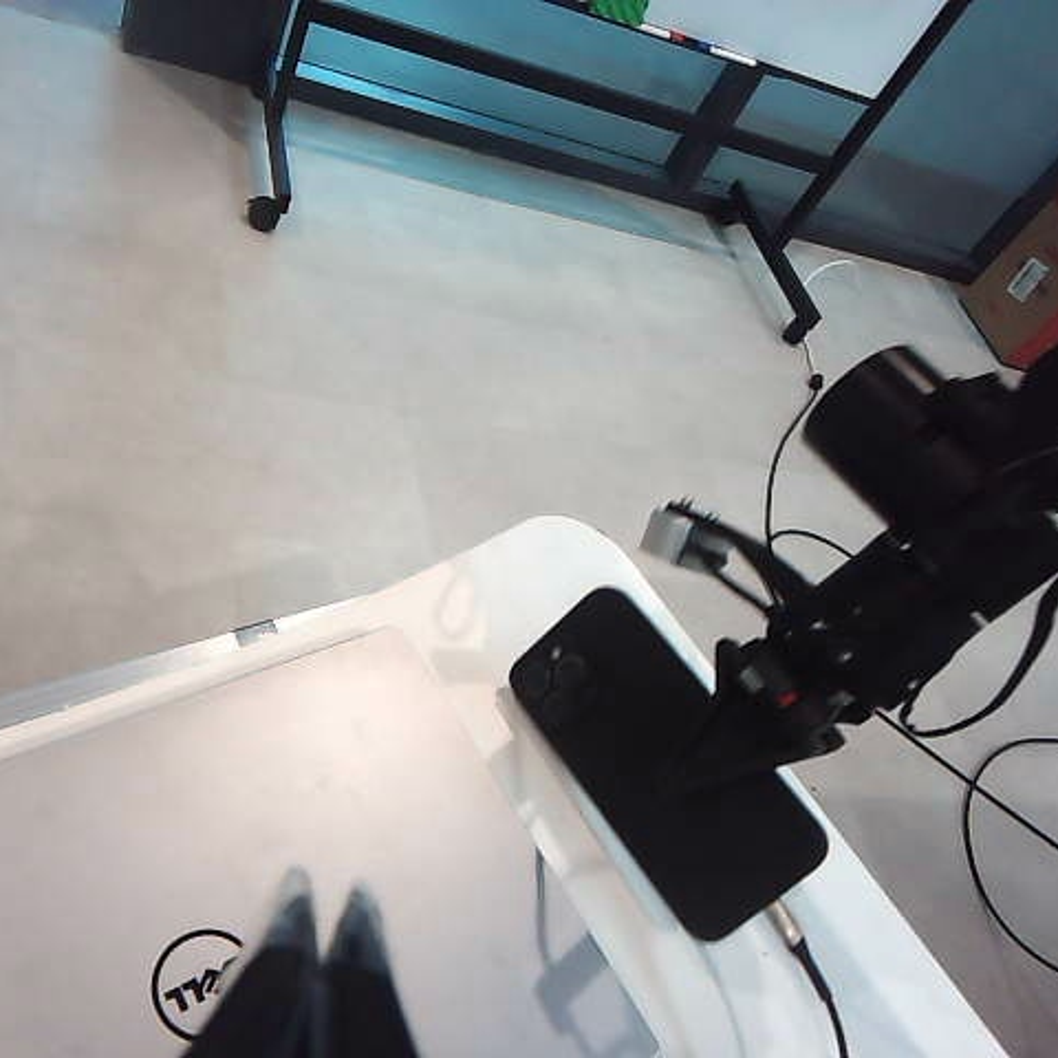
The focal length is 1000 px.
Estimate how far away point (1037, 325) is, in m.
2.588
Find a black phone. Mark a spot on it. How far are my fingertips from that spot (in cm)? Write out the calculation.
Where the fingertips would meet: pixel (324, 933), depth ≈ 9.5 cm
Black phone: pixel (611, 695), depth ≈ 52.1 cm
Forward = object depth − fingertip depth = 52.1 − 9.5 = 42.6 cm
Right of the fingertips ≈ 10.8 cm
Down from the fingertips ≈ 4.7 cm
Total distance = √(forward² + right² + down²) = √(42.6² + 10.8² + 4.7²) = 44.2 cm
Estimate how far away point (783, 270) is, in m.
2.365
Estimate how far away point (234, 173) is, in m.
1.952
